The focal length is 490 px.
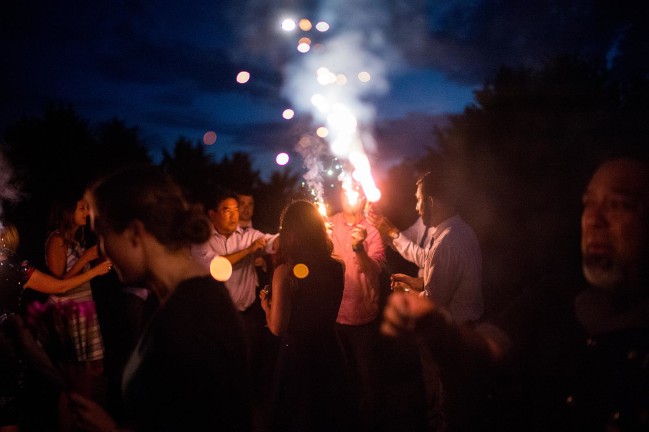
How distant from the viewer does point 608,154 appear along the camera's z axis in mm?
1873

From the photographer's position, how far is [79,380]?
2.04 metres

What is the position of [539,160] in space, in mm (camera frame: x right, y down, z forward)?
(2774, -716, 6316)

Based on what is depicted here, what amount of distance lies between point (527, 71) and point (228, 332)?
23.0 metres

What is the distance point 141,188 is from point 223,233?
15.1 ft

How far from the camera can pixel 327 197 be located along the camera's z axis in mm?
6770

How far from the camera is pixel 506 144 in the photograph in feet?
38.8

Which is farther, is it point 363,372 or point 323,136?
point 323,136

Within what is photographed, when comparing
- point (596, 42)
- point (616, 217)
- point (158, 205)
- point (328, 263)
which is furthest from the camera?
point (596, 42)

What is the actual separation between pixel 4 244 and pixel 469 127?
71.0ft

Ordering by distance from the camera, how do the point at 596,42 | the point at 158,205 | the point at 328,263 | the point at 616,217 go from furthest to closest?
the point at 596,42 > the point at 328,263 > the point at 158,205 > the point at 616,217

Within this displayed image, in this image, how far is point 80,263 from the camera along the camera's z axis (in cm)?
496

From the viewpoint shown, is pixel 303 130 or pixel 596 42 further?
pixel 596 42

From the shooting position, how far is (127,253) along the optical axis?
2148 millimetres

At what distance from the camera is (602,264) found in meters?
1.76

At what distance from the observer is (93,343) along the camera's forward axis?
469 centimetres

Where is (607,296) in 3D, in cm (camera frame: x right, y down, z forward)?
(101, 29, 175)

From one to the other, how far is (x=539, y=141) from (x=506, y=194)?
1.50 meters

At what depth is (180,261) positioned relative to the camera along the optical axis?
2.14m

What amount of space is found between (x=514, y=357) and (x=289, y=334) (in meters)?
2.41

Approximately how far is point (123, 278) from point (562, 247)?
97.6 inches

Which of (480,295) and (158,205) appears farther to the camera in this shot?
(480,295)

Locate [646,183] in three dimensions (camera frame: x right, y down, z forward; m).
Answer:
(1.15, -0.12, 1.75)
